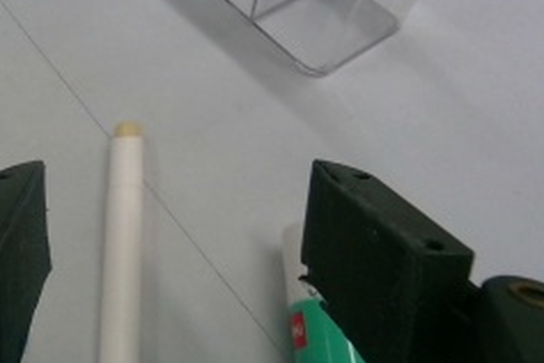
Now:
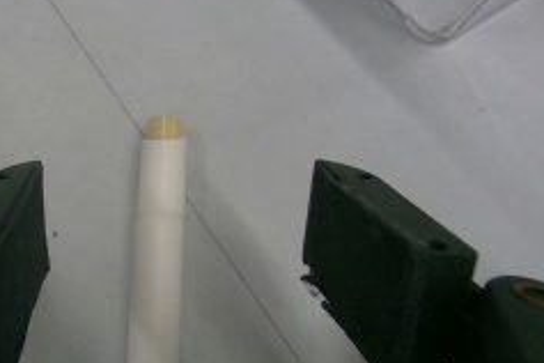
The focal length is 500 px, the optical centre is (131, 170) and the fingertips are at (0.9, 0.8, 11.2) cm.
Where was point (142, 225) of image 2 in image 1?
[111, 199]
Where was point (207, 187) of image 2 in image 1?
[161, 174]
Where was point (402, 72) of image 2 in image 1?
[296, 96]
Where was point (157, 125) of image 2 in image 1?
[121, 128]
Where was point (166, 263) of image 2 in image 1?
[131, 220]
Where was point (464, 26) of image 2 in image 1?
[336, 64]
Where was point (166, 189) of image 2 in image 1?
[129, 170]
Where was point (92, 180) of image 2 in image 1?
[74, 172]
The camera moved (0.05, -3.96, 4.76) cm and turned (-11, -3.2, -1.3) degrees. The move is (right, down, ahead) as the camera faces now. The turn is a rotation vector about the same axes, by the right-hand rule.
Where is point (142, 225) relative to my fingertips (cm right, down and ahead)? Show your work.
In image 1: (111, 199)
Lens distortion: small
With the camera's turn undone = (111, 199) rotated by (11, 3.2, 1.3) degrees = (139, 102)
Parallax in y = 102 − 225 = -123 px
Pixels from centre = 102 − 170 = -68 px
Depth = (focal length × move down − pixels from centre × move ahead) / parallax = (500 × (-3.96) − (-68) × 4.76) / (-123) = (-1980 − (-323.68)) / (-123) = -1656.32 / (-123) = 13.5 cm
Right of the camera = (x − centre x) × depth / focal length = (142 − 131) × 13.5 / 500 = 0.3 cm
Down from the camera = (y − centre y) × depth / focal length = (225 − 170) × 13.5 / 500 = 1.5 cm
From the fingertips = (right, down, depth) − fingertips = (0.3, 1.5, 13.5) − (0.9, 0.8, 11.2) = (-0.6, 0.7, 2.3) cm
Would closing now pinch that exact spot? no
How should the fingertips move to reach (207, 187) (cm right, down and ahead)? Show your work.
In image 1: (161, 174)
Lens distortion: small
With the camera's turn undone = (161, 174) rotated by (11, 3.2, 1.3) degrees = (191, 78)
Parallax in y = 78 − 187 = -109 px
Pixels from centre = 78 − 170 = -92 px
Depth = (focal length × move down − pixels from centre × move ahead) / parallax = (500 × (-3.96) − (-92) × 4.76) / (-109) = (-1980 − (-437.92)) / (-109) = -1542.08 / (-109) = 14.1 cm
Right of the camera = (x − centre x) × depth / focal length = (207 − 131) × 14.1 / 500 = 2.1 cm
Down from the camera = (y − centre y) × depth / focal length = (187 − 170) × 14.1 / 500 = 0.5 cm
From the fingertips = (right, down, depth) − fingertips = (2.1, 0.5, 14.1) − (0.9, 0.8, 11.2) = (1.2, -0.3, 2.9) cm
Would closing now pinch that exact spot? no
